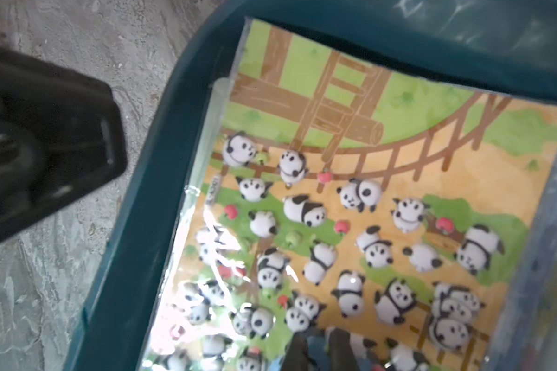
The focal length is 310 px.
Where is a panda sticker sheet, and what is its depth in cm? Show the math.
Position in the image: (361, 203)
Edges: (177, 233), (496, 323)
Size in pixels = √((496 − 177)² + (323 − 233)²) = 331 px
Physical size ≈ 10.2 cm
Distance from the camera = focal length × physical size / size in pixels = 310 × 10.2 / 331 = 9.6 cm
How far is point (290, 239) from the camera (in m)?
0.103
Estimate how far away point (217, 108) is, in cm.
10.9
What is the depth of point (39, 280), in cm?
25.0
